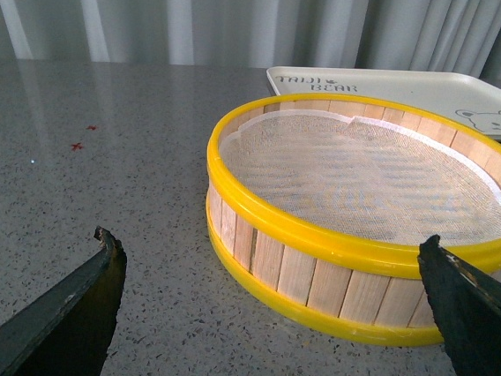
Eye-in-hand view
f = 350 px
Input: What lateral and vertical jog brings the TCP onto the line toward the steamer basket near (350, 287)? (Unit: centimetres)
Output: right: 4.8 cm / down: 6.5 cm
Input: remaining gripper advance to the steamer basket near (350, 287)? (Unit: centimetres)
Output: 4.8 cm
